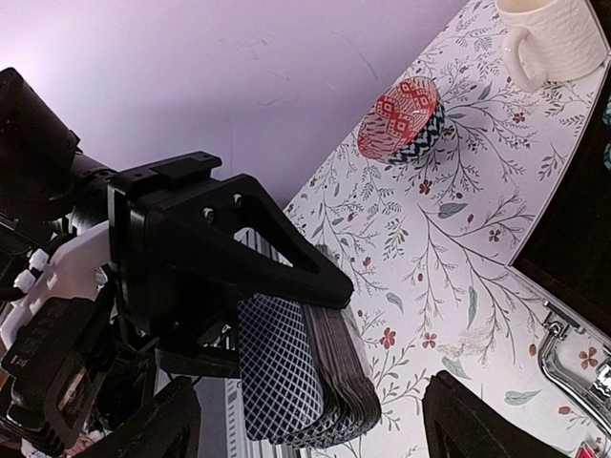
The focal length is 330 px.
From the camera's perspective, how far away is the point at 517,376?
0.174 m

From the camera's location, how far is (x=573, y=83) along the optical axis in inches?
8.50

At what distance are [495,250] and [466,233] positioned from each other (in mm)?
37

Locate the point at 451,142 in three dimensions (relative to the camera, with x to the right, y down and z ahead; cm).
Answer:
(16.0, -9.4, 32.9)

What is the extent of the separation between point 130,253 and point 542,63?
35.1cm

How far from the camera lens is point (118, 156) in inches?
21.73

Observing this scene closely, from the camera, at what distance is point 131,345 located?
149mm

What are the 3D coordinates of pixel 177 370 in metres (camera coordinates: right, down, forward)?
(-0.063, 0.069, 0.138)

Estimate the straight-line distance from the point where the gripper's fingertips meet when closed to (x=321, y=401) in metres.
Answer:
0.006

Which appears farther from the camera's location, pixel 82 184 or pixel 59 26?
pixel 59 26

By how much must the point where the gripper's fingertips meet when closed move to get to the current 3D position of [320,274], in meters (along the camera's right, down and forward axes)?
(0.004, -0.034, 0.032)

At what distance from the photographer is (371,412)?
9.6cm

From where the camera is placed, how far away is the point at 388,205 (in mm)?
372

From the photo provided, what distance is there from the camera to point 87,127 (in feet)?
1.652

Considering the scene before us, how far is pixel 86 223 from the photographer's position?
0.142 metres

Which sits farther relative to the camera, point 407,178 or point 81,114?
point 81,114

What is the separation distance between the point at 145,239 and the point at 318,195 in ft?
1.378

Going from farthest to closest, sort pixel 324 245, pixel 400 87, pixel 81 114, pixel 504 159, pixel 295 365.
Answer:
pixel 81 114
pixel 324 245
pixel 400 87
pixel 504 159
pixel 295 365

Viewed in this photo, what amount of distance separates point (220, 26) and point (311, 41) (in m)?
0.156

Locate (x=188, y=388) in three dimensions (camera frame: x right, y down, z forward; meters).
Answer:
(-0.037, 0.050, 0.088)

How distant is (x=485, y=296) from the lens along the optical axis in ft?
0.739

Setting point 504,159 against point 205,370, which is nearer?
point 205,370

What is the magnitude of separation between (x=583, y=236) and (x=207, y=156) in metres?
0.237

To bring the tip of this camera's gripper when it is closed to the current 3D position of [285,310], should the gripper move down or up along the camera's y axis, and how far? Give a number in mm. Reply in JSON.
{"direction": "up", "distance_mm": 19}

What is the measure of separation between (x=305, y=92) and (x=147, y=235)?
0.500 meters

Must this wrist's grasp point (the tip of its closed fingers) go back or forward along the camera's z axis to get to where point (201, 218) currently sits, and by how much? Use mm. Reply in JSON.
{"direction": "forward", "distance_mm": 24}

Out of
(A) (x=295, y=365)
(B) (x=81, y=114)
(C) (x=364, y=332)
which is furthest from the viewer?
(B) (x=81, y=114)
